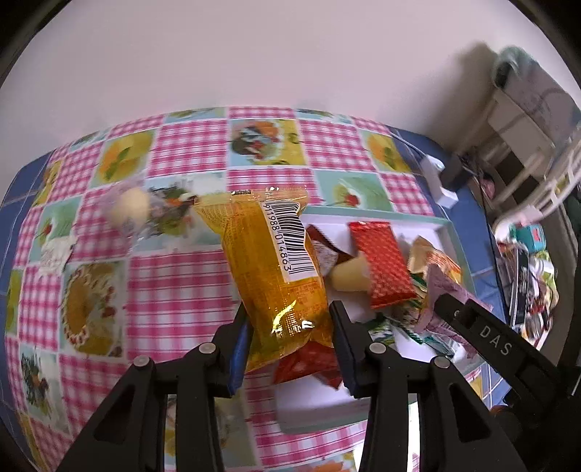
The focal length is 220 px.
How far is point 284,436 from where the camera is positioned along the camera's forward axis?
15.9cm

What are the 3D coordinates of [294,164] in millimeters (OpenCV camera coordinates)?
(8, -125, 313)

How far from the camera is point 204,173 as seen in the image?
11.00 inches

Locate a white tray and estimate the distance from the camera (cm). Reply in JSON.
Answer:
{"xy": [444, 232], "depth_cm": 29.5}

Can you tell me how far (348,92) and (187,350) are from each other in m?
0.494

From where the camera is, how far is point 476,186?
0.431 metres

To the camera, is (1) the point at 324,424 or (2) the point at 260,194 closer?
(2) the point at 260,194

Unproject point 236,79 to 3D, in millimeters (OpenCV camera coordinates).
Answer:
(-92, -297, 299)

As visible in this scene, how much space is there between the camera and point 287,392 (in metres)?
0.180

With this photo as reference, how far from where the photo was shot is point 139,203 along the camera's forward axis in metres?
0.210

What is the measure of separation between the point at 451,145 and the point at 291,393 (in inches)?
28.85

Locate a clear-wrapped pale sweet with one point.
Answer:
[131, 208]

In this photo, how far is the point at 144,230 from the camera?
217mm

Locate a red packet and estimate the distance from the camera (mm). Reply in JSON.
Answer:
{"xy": [381, 264], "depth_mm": 234}

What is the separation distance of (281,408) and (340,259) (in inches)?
6.39

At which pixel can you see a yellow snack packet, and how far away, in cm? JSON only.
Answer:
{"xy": [270, 261], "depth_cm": 10.0}

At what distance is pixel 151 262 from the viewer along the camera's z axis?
215 millimetres

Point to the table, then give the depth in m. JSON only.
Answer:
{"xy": [174, 275], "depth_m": 0.214}

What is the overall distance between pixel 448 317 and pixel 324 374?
119 mm

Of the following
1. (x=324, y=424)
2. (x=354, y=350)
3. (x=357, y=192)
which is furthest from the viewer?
(x=357, y=192)

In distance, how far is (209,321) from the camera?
20.1cm

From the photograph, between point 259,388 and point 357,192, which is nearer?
point 259,388
